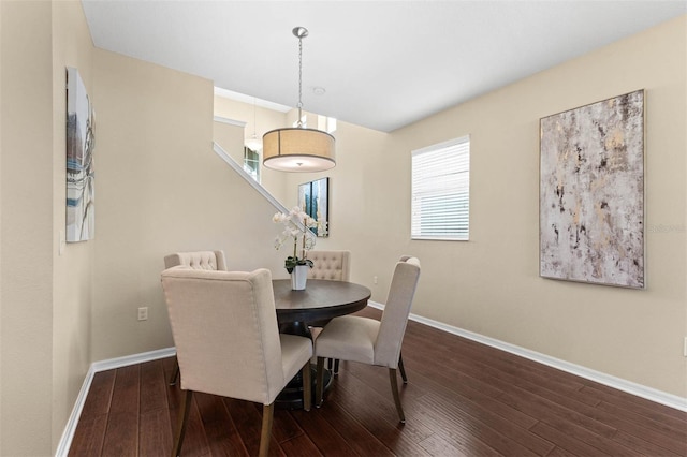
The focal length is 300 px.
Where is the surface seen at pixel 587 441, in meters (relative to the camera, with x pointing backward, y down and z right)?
(-1.79, 1.25, 1.43)

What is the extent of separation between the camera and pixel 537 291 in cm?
298

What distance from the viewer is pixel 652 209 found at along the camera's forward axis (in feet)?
7.53

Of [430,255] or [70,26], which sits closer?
[70,26]

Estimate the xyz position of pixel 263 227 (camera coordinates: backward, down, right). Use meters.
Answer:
(-3.51, -0.01, -0.92)

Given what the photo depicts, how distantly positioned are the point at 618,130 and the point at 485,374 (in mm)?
2269

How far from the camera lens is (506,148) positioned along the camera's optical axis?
127 inches

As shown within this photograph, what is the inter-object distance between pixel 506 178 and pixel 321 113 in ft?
7.84

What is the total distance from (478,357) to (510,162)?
2.02m

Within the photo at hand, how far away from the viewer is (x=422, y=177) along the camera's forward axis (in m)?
4.20

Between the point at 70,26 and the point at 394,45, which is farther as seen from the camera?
the point at 394,45

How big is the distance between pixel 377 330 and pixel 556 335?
5.92 feet

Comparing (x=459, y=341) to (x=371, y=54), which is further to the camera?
(x=459, y=341)

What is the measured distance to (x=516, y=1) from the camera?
6.73 ft

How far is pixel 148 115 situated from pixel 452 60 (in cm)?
287

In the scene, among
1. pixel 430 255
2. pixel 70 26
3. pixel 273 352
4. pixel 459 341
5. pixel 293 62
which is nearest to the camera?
pixel 273 352

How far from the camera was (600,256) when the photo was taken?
2.51 meters

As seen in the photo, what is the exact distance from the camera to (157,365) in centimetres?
275

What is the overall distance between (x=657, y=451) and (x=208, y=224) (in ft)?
12.2

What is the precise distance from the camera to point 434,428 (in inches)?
74.5

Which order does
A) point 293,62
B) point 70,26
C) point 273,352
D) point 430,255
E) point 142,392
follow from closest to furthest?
point 273,352 → point 70,26 → point 142,392 → point 293,62 → point 430,255

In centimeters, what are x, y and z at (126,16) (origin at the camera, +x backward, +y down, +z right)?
(-224, -156, -160)

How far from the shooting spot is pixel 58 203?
1.55 m
